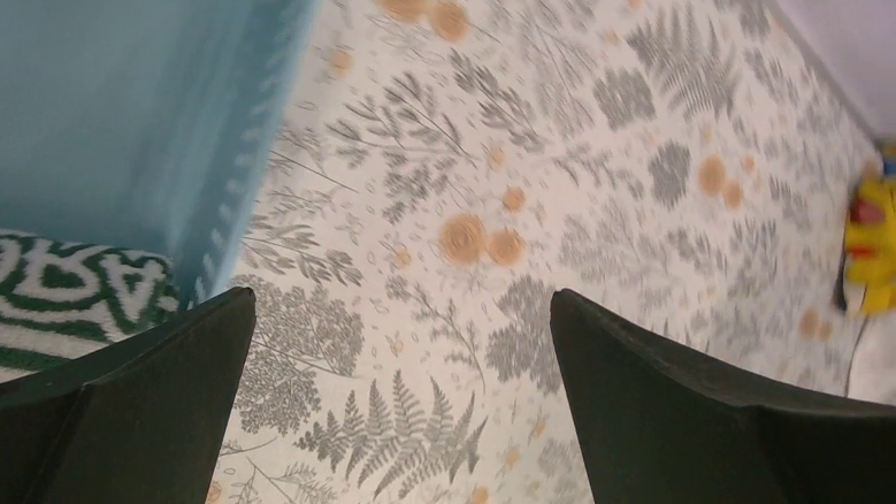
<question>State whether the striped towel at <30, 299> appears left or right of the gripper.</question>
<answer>left</answer>
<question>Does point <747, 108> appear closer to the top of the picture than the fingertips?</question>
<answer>yes</answer>
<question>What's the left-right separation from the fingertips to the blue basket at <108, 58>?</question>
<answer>left 166 millimeters</answer>
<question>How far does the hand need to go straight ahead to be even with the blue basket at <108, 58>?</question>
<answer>about 168 millimeters</answer>
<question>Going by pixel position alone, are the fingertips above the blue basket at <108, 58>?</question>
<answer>no</answer>
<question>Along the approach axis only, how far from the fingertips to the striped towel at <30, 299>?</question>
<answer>about 34 millimeters</answer>
